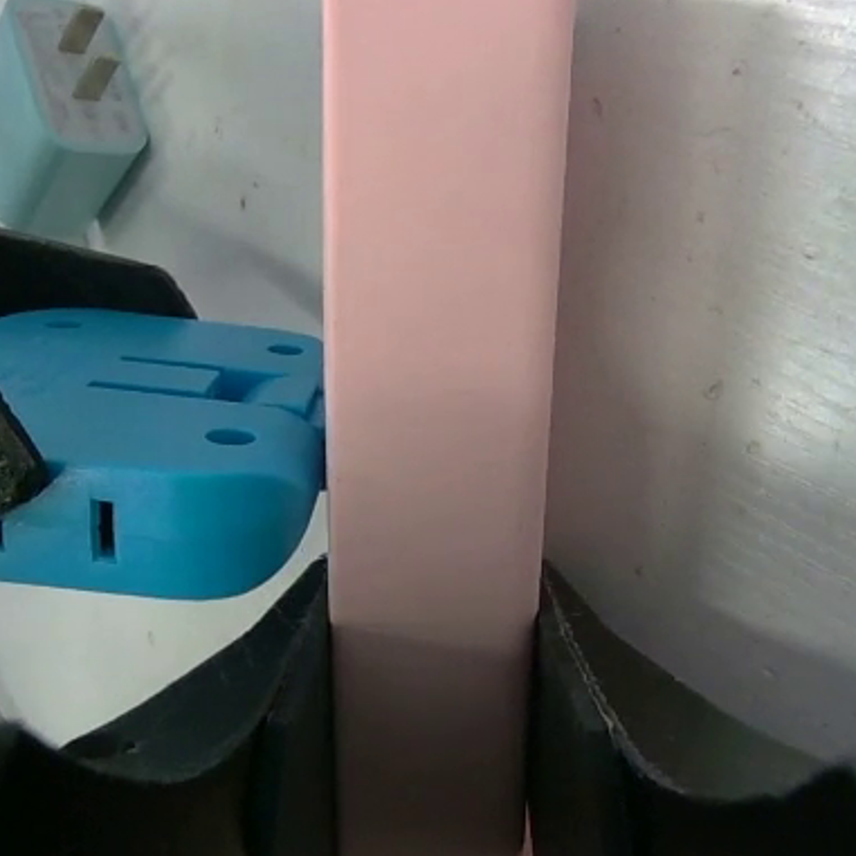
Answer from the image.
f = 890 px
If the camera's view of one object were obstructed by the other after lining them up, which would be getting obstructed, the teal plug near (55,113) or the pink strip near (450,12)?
The teal plug
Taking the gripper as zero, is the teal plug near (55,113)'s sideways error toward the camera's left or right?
Left
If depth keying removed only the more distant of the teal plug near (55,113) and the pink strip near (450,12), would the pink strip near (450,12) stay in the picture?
Yes
